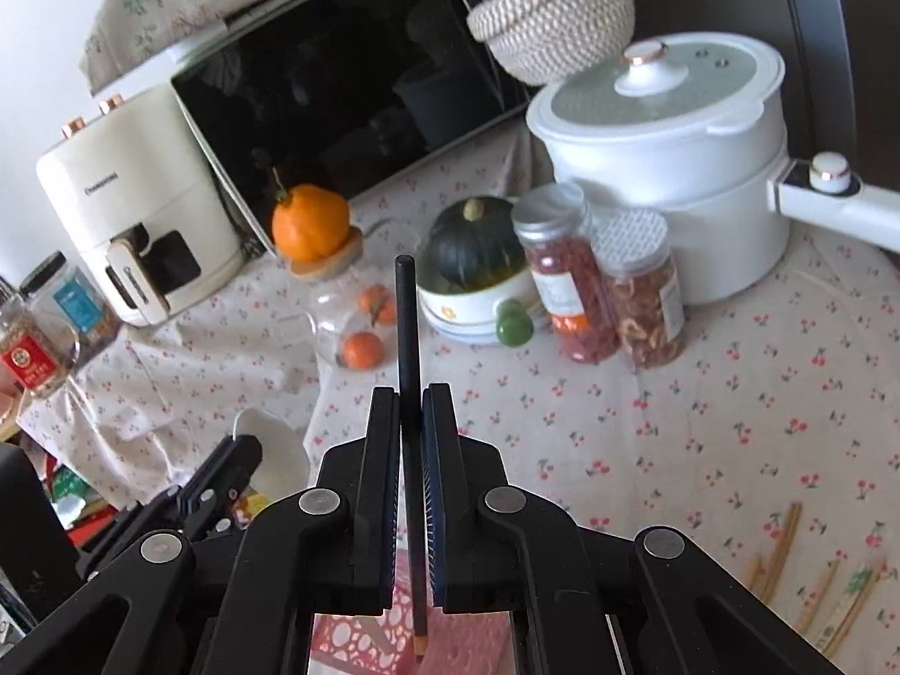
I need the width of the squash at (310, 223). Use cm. Somewhere near 7.7 centimetres.
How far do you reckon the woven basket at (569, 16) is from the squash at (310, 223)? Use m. About 0.310 metres.
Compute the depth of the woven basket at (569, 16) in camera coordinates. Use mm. 402 millimetres or so.
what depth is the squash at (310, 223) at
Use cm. It's about 47.8 centimetres away.
